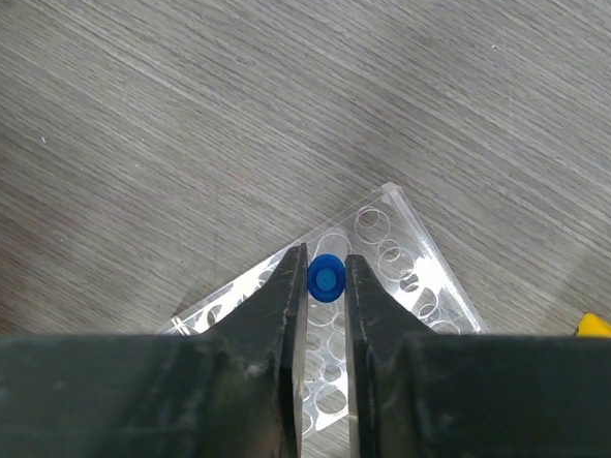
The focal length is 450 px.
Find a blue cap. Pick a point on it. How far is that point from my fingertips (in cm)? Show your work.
Where the fingertips would meet: at (327, 262), depth ≈ 14.9 cm
Blue cap: at (326, 274), depth ≈ 12.9 cm
Forward = object depth − fingertip depth = 12.9 − 14.9 = -2.0 cm
Right of the fingertips ≈ 0.0 cm
Down from the fingertips ≈ 0.1 cm
Straight-line distance = √(forward² + right² + down²) = √((-2.0)² + 0.0² + 0.1²) = 2.0 cm
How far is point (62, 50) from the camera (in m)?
0.209
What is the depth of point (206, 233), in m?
0.220
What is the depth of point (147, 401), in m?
0.034
